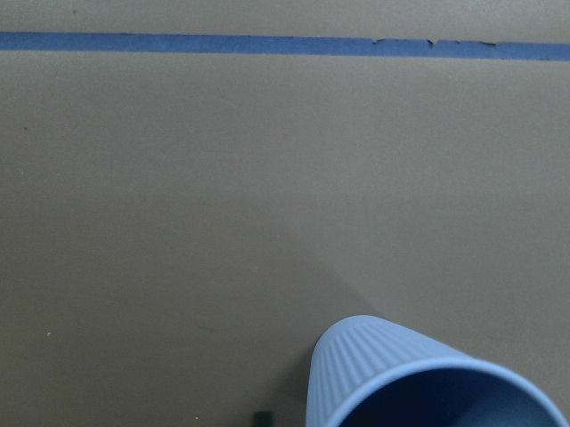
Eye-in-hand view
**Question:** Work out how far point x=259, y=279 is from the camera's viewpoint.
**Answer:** about 0.223 metres

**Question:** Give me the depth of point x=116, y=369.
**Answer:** about 0.219 metres

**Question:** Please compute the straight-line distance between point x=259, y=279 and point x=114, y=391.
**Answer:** about 0.097 metres

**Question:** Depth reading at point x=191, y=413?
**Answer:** about 0.220 metres

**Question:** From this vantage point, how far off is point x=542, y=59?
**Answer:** about 0.231 metres

